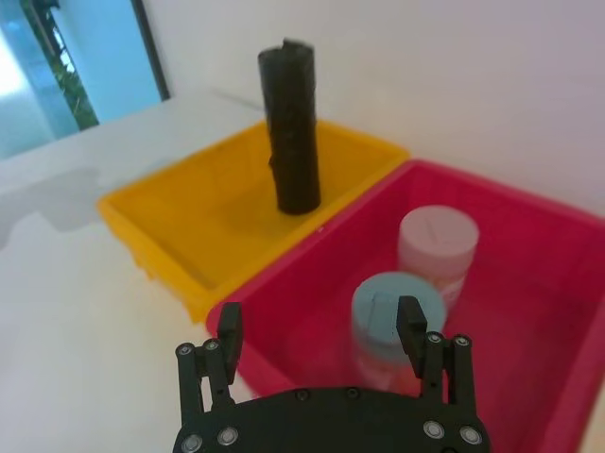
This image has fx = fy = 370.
real length of the garbage bag at (x=291, y=132)? Answer in cm. 17.0
Ignore everything else; how wide is the garbage bag at (x=291, y=132)? Answer in cm. 4.5
Which is closer: the garbage bag at (x=291, y=132), the pale pink jar at (x=437, y=241)? pale pink jar
